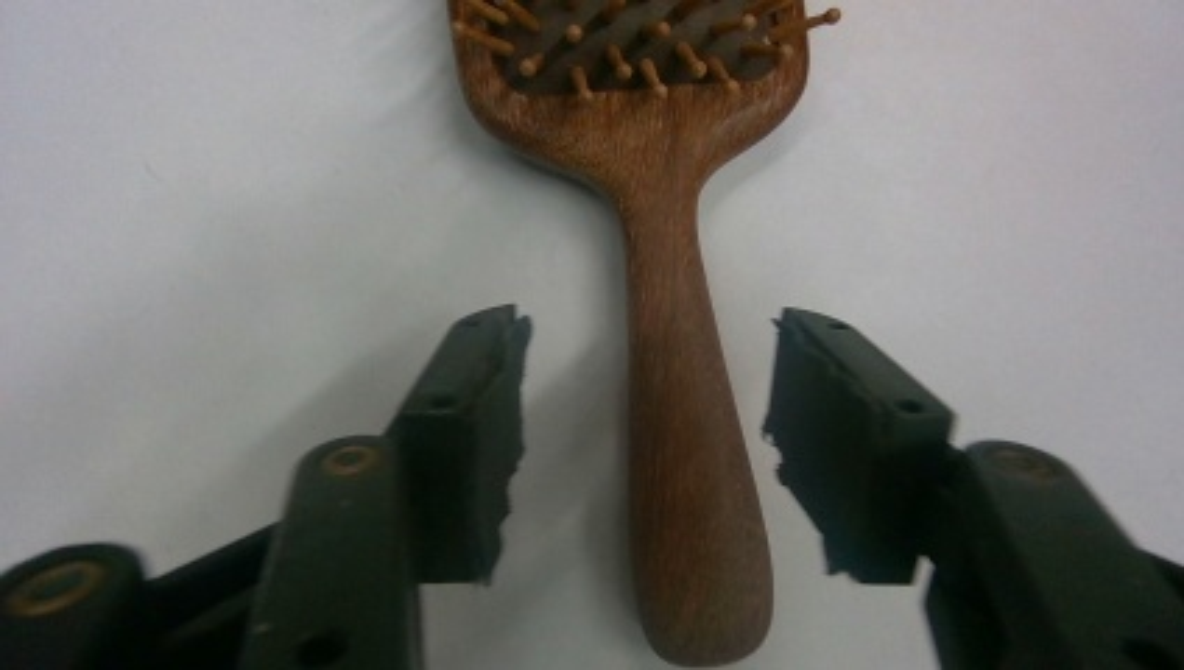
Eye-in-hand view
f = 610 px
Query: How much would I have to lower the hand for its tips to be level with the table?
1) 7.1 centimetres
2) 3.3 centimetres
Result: 2)
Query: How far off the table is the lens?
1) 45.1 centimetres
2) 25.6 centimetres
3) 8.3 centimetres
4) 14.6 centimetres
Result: 4)
